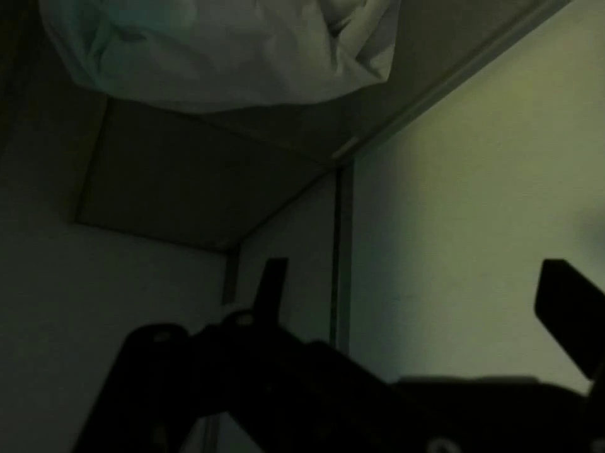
Kindly provide the distance between the surface at (276, 152) and the surface at (244, 223).
(a) 233 millimetres (b) 366 millimetres
Answer: (b)
Kindly provide the distance between the surface at (251, 214) and the surface at (30, 321).
(a) 1225 millimetres (b) 580 millimetres
Answer: (b)
Kindly provide the distance between the surface at (119, 172) and the surface at (213, 99).
(a) 425 millimetres (b) 768 millimetres
Answer: (a)
In terms of distance from the camera, does the surface at (251, 214) exceed the surface at (276, 152)?
(a) Yes (b) No
Answer: (a)
What's the depth of the surface at (30, 321) in this frame?
(a) 2237 millimetres (b) 1134 millimetres
Answer: (b)
how much deeper in the frame is the surface at (244, 223) than the surface at (213, 99)
(a) 1031 millimetres (b) 560 millimetres
Answer: (b)
